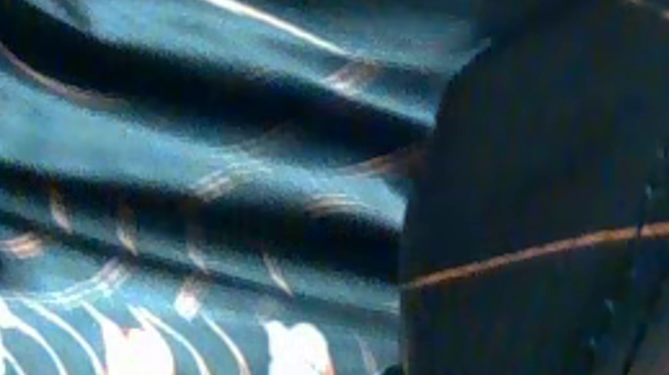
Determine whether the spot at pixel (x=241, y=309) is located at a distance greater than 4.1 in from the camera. Yes.
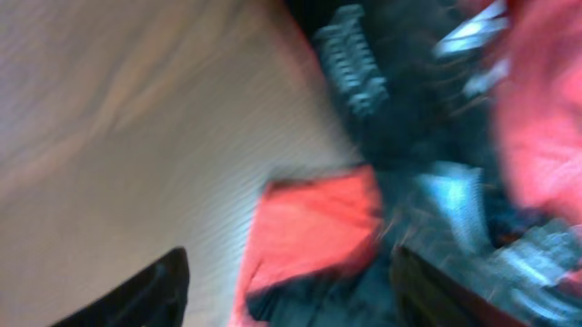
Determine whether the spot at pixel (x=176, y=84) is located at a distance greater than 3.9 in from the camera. Yes.
